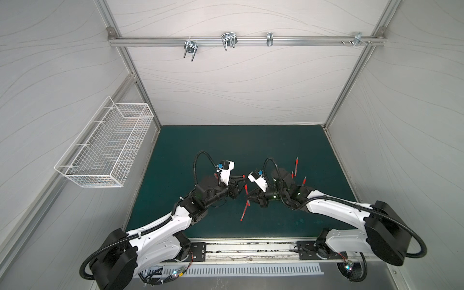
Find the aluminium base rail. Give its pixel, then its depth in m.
(219, 251), 0.765 m
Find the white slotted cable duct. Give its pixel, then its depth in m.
(165, 271), 0.711 m
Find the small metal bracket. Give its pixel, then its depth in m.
(270, 42), 0.797 m
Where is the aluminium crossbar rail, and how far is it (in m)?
(113, 41), 0.787 m
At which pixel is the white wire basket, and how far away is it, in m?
(105, 152), 0.700 m
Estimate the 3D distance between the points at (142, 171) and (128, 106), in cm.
44.2
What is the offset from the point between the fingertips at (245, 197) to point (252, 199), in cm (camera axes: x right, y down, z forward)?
2.8, 0.4, -1.9
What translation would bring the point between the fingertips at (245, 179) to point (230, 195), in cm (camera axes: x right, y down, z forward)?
-6.4, 4.6, -6.8
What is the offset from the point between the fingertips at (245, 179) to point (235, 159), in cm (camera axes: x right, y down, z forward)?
-4.4, -9.2, -4.7
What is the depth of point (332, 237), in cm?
62.7
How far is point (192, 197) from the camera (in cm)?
64.5
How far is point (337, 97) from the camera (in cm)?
110.8
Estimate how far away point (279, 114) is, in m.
1.210
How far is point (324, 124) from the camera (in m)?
1.270
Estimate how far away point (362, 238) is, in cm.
50.7
